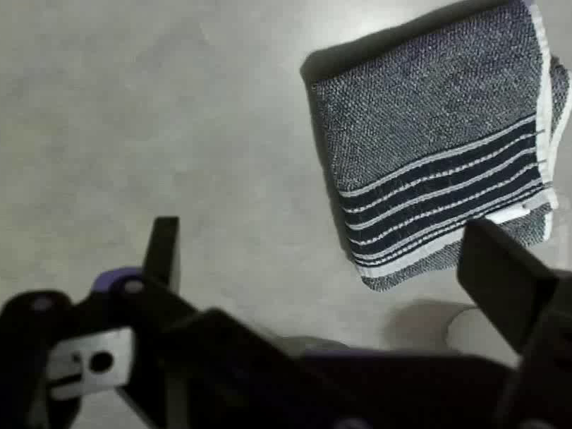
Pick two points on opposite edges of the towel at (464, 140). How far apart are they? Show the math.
Physical size ≈ 22.4 cm
Opposite edges: (332, 181), (570, 108)
Size in the image = √((570 - 332)² + (181 - 108)²) = 249 px
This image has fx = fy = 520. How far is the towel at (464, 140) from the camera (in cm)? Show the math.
Distance from the camera = focal length · physical size / size in the image = 520 · 22.4 / 249 = 46.8 cm
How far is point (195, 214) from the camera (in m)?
0.567
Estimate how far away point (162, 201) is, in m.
0.557
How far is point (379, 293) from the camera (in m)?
0.633
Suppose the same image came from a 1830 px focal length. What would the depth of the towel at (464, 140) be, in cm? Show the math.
Distance from the camera = focal length · physical size / size in the image = 1830 · 22.4 / 249 = 164.6 cm
